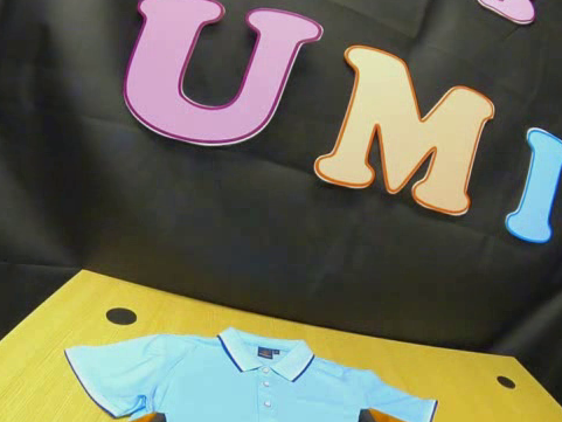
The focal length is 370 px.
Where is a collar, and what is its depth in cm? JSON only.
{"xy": [240, 344], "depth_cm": 58.7}
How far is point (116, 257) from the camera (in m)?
0.671
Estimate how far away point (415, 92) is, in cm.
56.9
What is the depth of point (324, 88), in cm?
56.5
